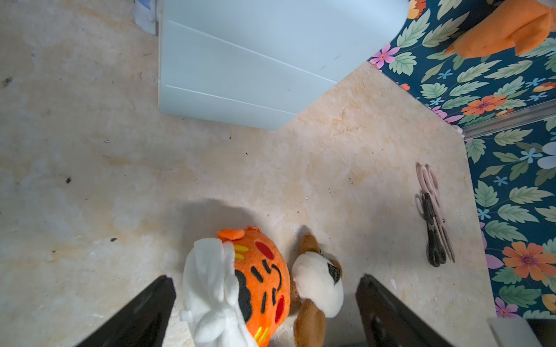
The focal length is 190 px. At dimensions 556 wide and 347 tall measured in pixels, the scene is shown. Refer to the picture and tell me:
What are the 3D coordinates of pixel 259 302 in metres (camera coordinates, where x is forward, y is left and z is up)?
(0.147, 0.007, -0.091)

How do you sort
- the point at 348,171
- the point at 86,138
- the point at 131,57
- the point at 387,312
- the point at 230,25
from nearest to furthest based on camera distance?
the point at 387,312, the point at 230,25, the point at 86,138, the point at 131,57, the point at 348,171

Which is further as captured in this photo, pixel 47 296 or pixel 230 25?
pixel 47 296

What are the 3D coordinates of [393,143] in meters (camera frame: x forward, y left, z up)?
(0.406, -0.261, 0.062)

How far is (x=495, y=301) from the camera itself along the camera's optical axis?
52.8 cm

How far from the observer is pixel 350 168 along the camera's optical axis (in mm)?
322

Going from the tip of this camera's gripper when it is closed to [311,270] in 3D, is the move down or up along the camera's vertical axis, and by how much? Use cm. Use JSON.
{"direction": "down", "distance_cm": 4.5}

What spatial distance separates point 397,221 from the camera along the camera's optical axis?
360 mm

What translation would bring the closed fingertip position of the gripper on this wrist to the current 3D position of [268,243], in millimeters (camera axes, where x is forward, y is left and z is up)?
(86, 1, -10)

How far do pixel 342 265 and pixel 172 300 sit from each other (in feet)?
0.790

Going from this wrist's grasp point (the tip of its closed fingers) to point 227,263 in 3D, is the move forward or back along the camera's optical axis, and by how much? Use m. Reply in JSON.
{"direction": "forward", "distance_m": 0.051}

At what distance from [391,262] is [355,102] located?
0.893 ft

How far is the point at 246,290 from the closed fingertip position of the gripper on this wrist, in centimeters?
6.2

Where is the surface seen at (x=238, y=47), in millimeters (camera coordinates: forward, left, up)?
(118, 18, 72)

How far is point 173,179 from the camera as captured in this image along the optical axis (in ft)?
0.616

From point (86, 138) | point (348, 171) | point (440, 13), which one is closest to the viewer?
point (86, 138)

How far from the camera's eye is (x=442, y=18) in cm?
36.2

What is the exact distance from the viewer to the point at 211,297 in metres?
0.129

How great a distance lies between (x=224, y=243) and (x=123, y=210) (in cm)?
9.0

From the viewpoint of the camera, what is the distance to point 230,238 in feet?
0.551

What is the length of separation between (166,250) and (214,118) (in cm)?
12.6

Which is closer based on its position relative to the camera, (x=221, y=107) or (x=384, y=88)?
(x=221, y=107)

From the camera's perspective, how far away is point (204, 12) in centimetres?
9.6

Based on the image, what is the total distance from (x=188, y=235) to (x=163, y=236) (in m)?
0.021

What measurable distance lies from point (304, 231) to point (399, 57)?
444 millimetres

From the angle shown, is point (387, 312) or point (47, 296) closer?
point (387, 312)

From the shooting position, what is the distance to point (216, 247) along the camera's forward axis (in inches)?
5.97
